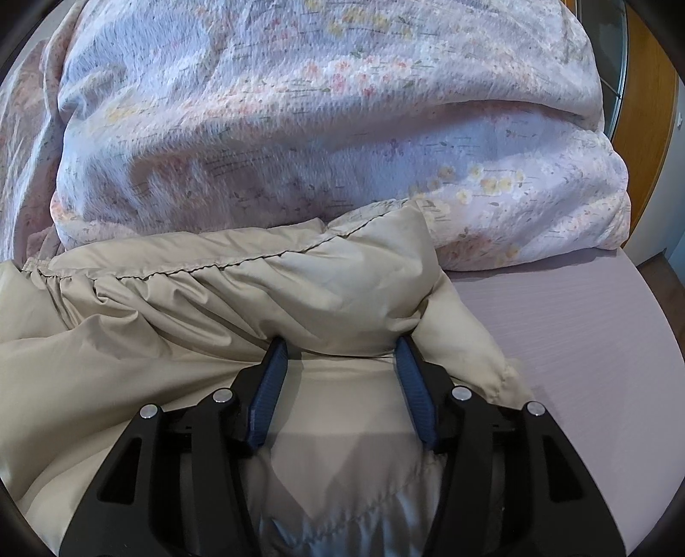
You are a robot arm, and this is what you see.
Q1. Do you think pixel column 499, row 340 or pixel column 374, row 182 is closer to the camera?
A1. pixel column 499, row 340

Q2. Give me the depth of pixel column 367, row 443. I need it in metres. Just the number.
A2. 0.08

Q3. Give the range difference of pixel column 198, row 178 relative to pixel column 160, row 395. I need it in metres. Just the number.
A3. 0.03

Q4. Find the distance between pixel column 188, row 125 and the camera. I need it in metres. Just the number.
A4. 0.09

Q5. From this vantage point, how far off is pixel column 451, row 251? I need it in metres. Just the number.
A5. 0.12

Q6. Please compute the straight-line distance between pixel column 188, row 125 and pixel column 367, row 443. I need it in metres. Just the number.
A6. 0.15

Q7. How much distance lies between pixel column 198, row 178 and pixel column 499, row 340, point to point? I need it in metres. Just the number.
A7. 0.17

